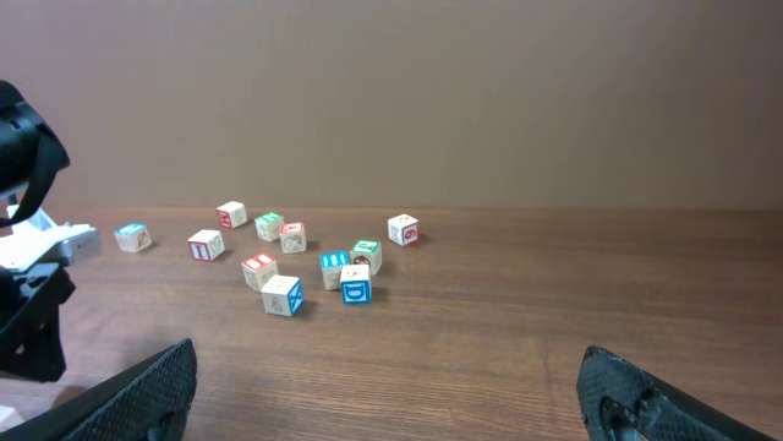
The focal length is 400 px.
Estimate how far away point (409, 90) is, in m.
0.564
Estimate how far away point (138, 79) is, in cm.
61.6
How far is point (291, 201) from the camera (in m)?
0.673
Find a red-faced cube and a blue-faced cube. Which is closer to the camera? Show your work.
Red-faced cube: pixel (404, 224), depth ≈ 51.2 cm
Blue-faced cube: pixel (355, 276), depth ≈ 41.0 cm
Comparison: 41.0 < 51.2
Closer: blue-faced cube
